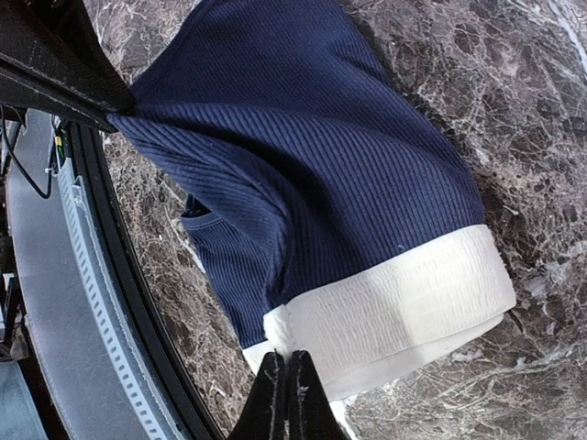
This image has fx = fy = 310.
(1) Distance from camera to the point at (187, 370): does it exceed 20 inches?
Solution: no
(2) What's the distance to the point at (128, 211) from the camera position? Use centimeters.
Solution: 27.2 centimeters
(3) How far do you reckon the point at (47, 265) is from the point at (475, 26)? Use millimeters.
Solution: 586 millimeters
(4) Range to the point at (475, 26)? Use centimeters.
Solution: 12.6 centimeters
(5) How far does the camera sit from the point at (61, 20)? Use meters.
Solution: 0.094 meters
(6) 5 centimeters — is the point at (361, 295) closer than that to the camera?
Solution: no
